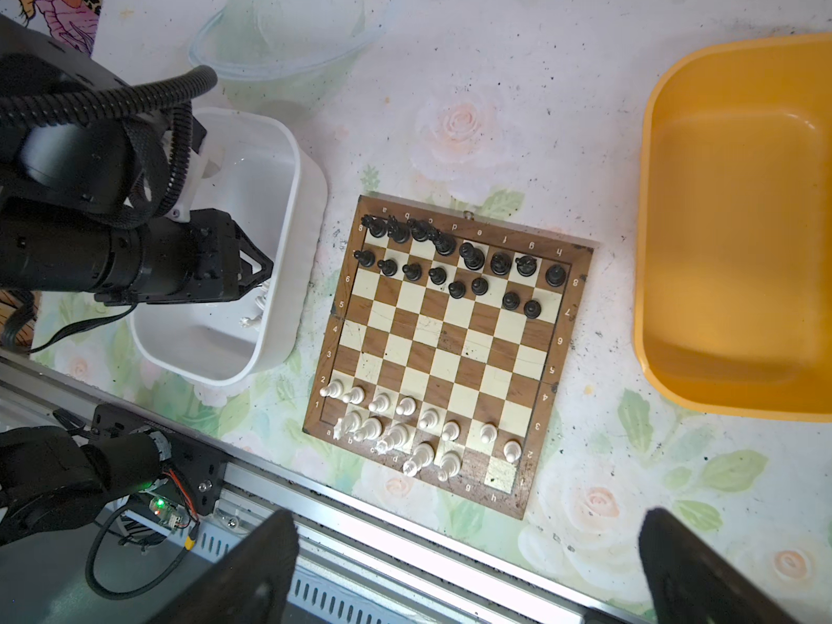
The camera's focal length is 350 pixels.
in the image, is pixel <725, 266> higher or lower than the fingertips higher
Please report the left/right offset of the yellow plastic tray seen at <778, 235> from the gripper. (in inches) 10.3 inches right
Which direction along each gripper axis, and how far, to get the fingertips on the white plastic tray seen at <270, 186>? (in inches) 8.8 inches left, 1.6 inches up and 14.6 inches forward
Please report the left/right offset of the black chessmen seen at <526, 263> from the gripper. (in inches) 2.1 inches right
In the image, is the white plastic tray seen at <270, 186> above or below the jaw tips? above
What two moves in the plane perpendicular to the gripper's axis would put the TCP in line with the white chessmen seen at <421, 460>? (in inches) 1.6 inches left and 6.4 inches down
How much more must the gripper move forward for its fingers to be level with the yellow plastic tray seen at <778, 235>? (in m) ~0.232 metres
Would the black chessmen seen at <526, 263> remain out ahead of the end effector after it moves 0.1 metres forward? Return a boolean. true
